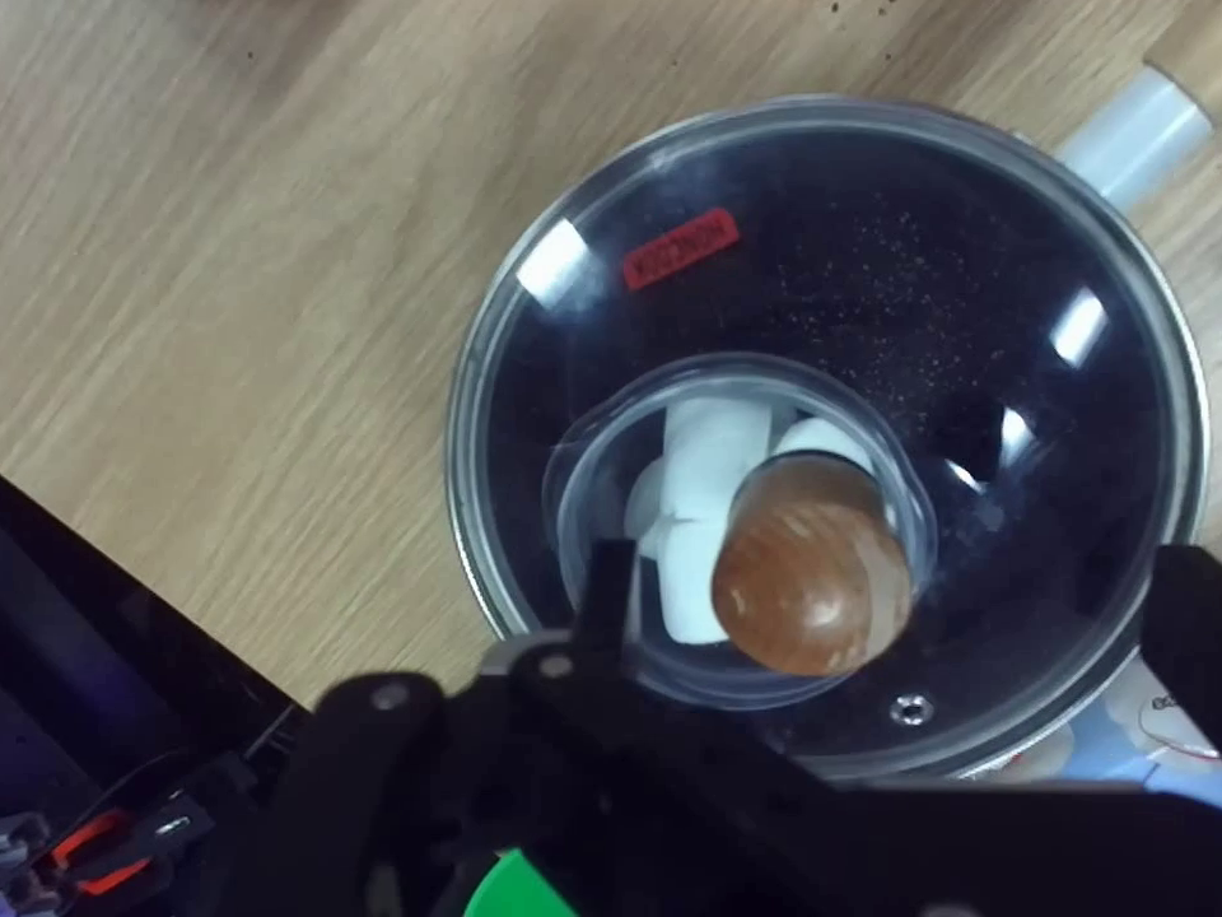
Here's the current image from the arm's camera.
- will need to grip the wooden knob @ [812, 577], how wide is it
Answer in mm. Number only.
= 31
